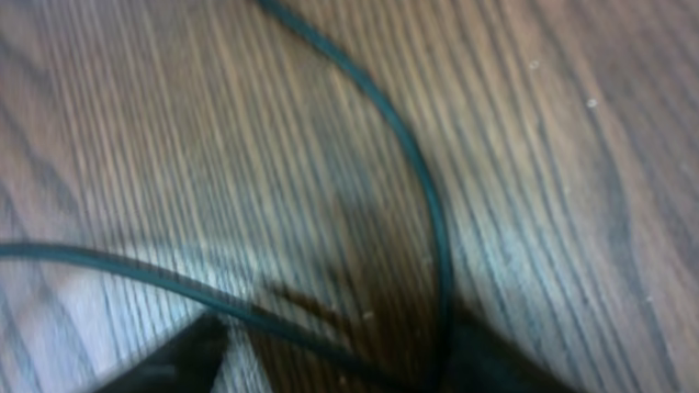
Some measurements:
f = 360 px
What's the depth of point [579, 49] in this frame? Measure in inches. 4.0 in
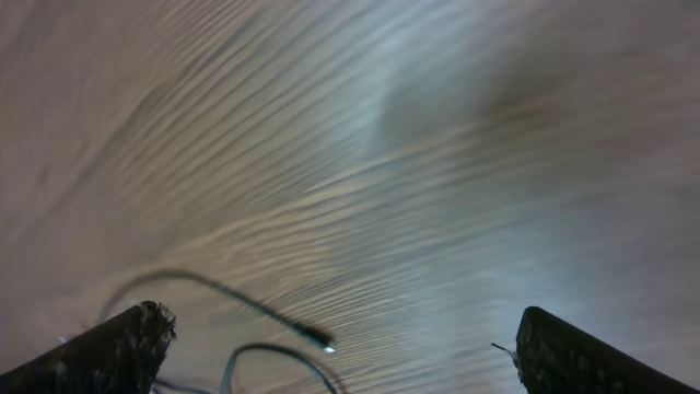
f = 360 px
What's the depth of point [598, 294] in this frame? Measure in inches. 9.0 in
